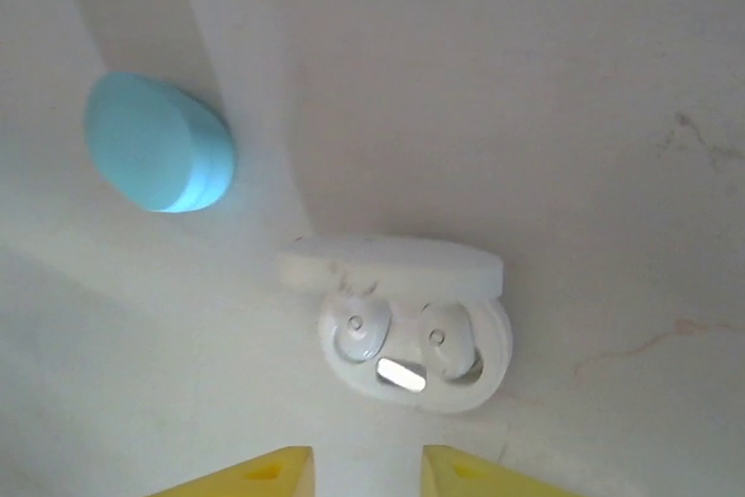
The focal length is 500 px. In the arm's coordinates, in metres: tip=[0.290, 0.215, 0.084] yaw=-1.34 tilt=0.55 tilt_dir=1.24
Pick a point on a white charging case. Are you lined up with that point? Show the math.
White charging case: at (417, 369)
Spot straight below the gripper: (454, 382)
Gap right in the image ≈ -0.011 m
Gap up in the image ≈ 0.002 m
Image right, in the arm's axes = (cos(yaw), sin(yaw)) = (cos(-1.34), sin(-1.34)) = (0.229, -0.973)
Image up, in the arm's axes = (-sin(yaw), cos(yaw)) = (0.973, 0.229)
Move = gap right × image right + gap up × image up = -0.011 × (0.229, -0.973) + 0.002 × (0.973, 0.229) = (-0.001, 0.011) m
Target = tip + move = (0.290, 0.215) + (-0.001, 0.011) = (0.289, 0.226) m
Distance to move = √((-0.001)² + 0.011²) = 0.011 m
Lined up (within 0.02 m)? 0.011 < 0.02, so yes
